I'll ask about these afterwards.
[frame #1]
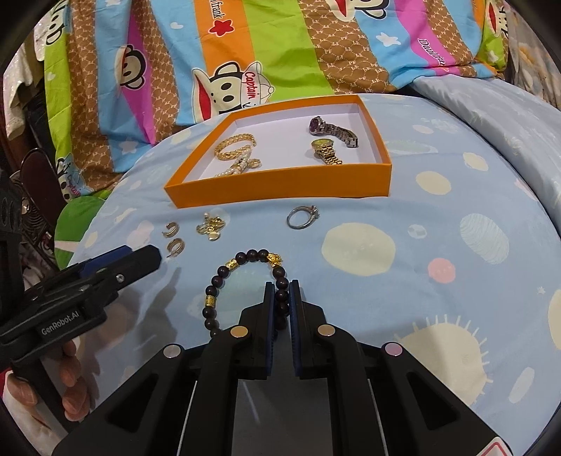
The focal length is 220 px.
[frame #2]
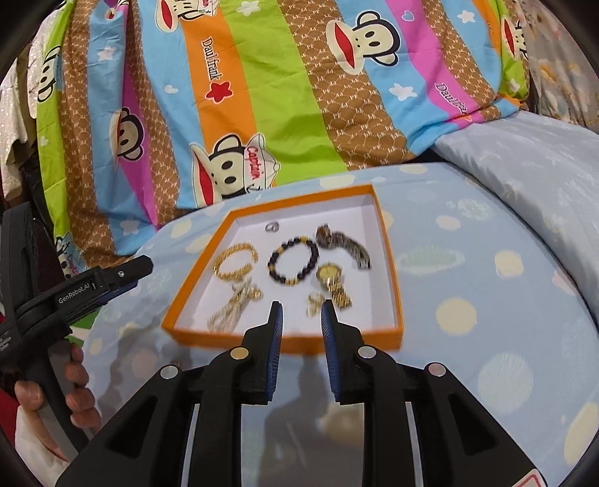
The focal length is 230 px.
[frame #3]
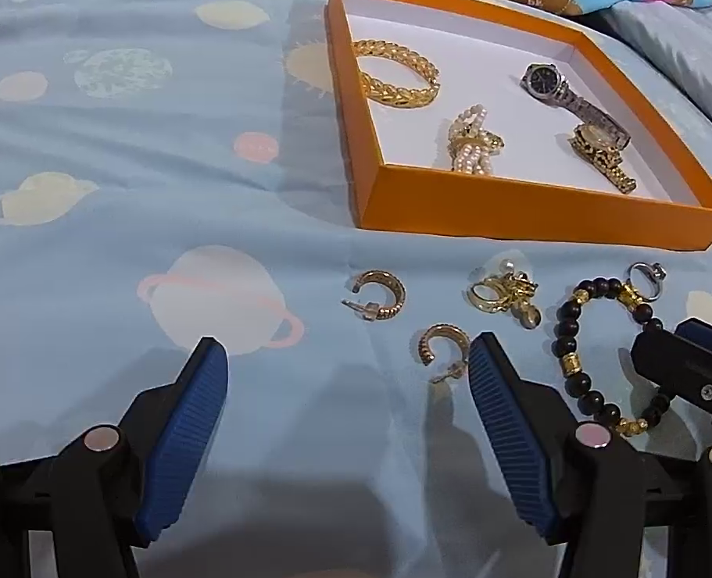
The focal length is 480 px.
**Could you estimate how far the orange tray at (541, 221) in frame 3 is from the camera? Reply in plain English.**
The distance between the camera and the orange tray at (541, 221) in frame 3 comes out to 18.0 centimetres.

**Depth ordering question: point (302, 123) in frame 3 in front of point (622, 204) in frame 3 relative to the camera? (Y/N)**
N

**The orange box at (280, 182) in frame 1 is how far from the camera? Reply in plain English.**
Looking through the camera, the orange box at (280, 182) in frame 1 is about 16.6 centimetres away.

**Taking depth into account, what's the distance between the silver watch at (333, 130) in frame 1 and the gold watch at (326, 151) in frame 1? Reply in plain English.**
The distance of the silver watch at (333, 130) in frame 1 from the gold watch at (326, 151) in frame 1 is about 6.4 centimetres.

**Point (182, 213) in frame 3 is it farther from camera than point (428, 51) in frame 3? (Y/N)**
N

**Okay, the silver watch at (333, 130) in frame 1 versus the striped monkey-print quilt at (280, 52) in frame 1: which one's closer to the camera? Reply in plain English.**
Between the silver watch at (333, 130) in frame 1 and the striped monkey-print quilt at (280, 52) in frame 1, the lens is nearest to the silver watch.

